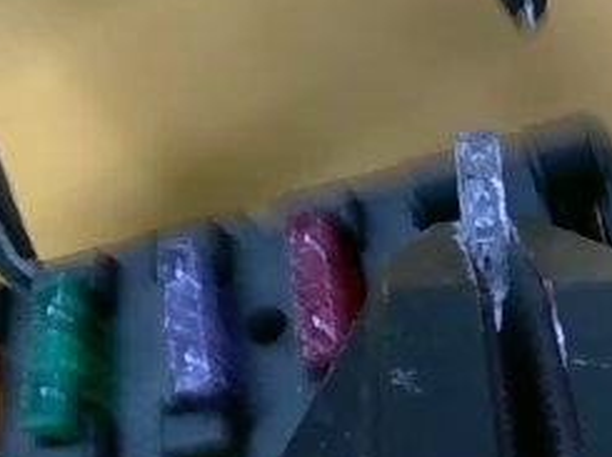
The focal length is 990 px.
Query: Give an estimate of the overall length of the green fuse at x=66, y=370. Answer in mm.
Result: My estimate is 21 millimetres.
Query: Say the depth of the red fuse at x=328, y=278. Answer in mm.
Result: Maybe 119 millimetres.
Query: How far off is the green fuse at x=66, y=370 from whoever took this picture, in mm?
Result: Around 116 millimetres.
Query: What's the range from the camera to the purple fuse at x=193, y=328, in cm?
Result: Somewhere near 11.7 centimetres.
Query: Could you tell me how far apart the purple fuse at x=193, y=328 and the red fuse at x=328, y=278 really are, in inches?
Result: ~0.7 inches
